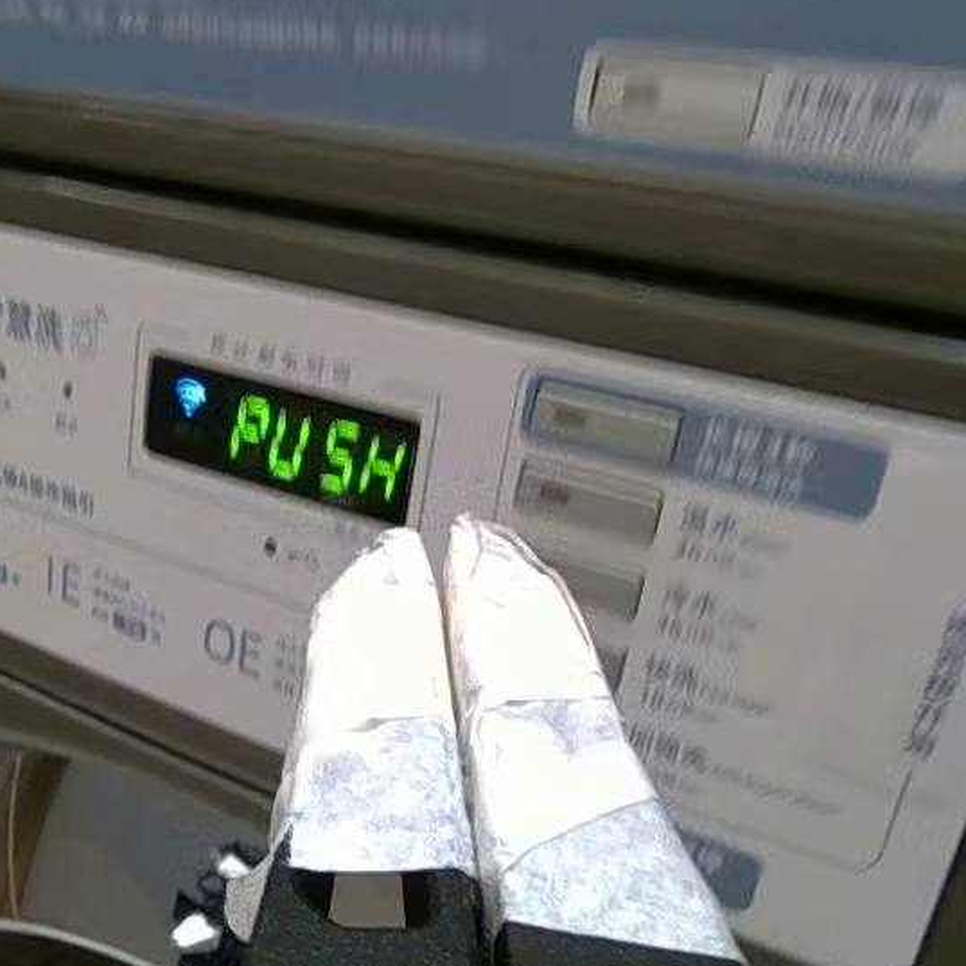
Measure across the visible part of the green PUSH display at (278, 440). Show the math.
True span ~ 2.3 cm
Endpoints: (266, 488), (292, 390)
Apparent span = sqrt((292 - 266)**2 + (488 - 390)**2) = 101 px
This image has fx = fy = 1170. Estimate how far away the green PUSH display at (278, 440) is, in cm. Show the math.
Depth = focal length * true span / apparent span = 1170 * 2.3 / 101 = 26.6 cm
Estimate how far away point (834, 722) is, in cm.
21.6
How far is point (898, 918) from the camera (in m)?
0.221
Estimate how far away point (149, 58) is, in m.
0.253
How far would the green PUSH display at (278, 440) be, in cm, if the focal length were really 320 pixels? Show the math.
Depth = focal length * true span / apparent span = 320 * 2.3 / 101 = 7.3 cm
